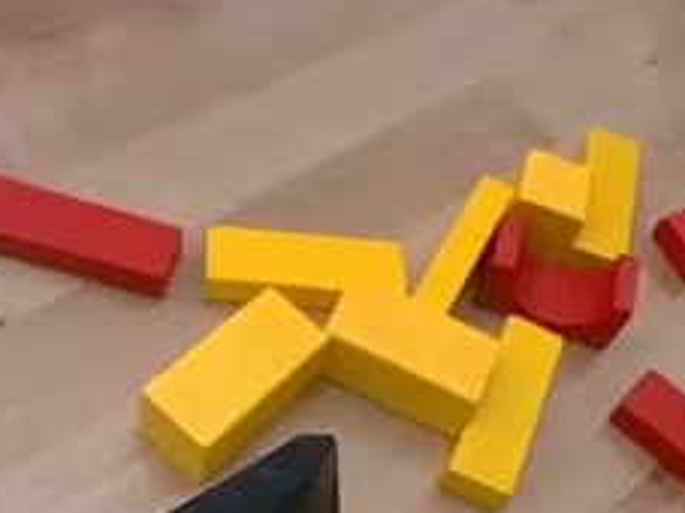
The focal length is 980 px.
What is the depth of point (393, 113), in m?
0.45
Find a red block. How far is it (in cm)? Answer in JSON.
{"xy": [19, 221], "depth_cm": 34.5}
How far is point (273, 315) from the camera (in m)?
0.34
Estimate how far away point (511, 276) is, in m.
0.39
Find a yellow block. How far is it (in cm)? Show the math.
Pixel: (239, 375)
Edges: (161, 449), (300, 311)
Apparent span = sqrt((300 - 161)**2 + (449 - 311)**2) = 196 px
Real span ~ 6.5 cm
Depth = focal length * real span / apparent span = 980 * 6.5 / 196 = 32.5 cm
